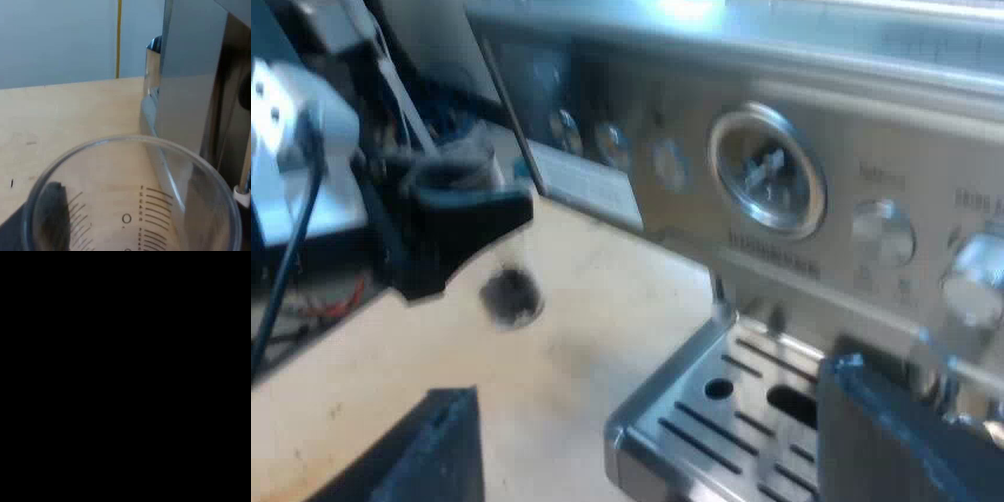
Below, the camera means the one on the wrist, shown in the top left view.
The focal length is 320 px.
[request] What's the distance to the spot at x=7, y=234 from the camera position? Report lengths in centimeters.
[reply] about 7.9 cm
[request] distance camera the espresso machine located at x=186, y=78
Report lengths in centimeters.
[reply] about 26.1 cm
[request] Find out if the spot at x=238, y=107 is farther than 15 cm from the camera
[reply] yes
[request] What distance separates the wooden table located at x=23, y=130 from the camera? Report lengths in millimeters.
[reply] about 436 mm
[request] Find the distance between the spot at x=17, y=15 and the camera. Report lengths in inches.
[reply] about 35.1 in
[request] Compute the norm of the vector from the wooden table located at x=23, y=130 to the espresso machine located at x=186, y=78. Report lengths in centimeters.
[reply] about 26.2 cm
